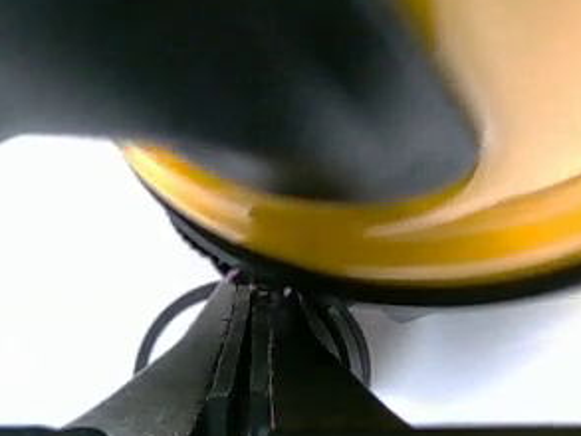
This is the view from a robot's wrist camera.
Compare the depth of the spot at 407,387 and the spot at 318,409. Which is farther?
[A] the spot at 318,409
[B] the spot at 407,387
B
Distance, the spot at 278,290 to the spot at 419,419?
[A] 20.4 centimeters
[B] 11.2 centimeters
B
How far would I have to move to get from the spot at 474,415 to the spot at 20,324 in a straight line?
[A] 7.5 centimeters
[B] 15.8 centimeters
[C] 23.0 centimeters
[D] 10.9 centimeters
B
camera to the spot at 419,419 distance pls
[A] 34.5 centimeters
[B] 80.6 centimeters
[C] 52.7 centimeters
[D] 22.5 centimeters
D
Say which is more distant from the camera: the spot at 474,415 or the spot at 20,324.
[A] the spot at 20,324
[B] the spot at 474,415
A
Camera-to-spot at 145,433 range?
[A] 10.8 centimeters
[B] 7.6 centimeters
B
